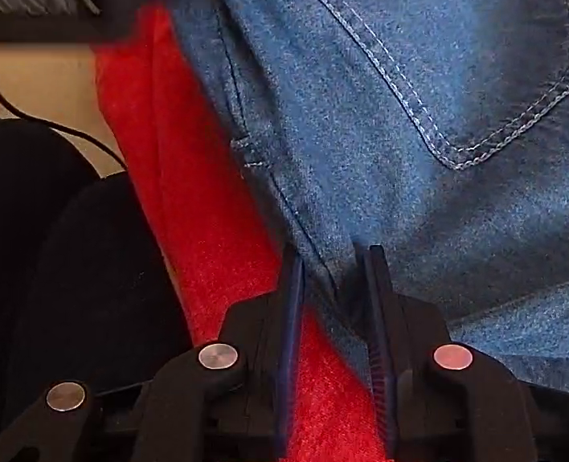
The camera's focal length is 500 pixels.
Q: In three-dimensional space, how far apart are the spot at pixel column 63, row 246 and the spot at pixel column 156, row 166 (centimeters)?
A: 5.9 centimetres
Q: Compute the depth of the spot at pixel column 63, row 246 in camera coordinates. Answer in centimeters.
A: 20.3 centimetres
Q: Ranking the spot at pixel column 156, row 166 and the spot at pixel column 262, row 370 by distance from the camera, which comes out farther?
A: The spot at pixel column 156, row 166
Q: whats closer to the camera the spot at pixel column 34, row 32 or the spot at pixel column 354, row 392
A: The spot at pixel column 34, row 32
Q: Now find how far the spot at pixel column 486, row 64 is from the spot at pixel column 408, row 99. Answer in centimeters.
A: 3.3 centimetres
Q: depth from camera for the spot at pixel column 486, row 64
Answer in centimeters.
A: 14.5 centimetres
